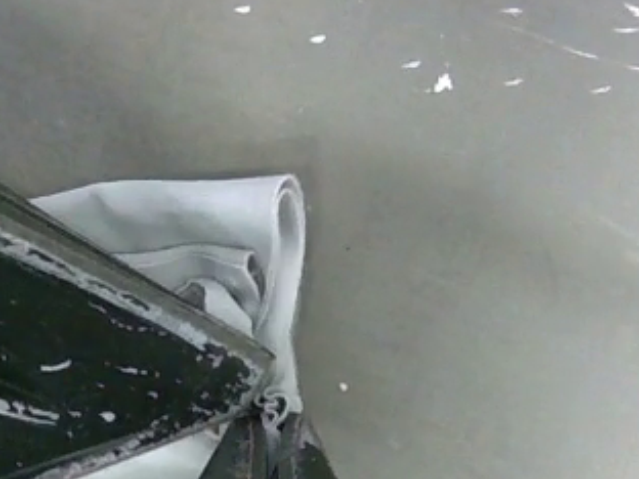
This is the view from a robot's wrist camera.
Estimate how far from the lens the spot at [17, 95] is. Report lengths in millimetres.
154 mm.
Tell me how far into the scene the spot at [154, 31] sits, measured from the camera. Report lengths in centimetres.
14.5 cm.
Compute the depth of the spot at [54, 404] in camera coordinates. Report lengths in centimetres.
11.1 cm.
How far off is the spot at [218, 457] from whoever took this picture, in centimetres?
11.7 cm.
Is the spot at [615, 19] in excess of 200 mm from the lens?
No.
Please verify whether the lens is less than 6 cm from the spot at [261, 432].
No.
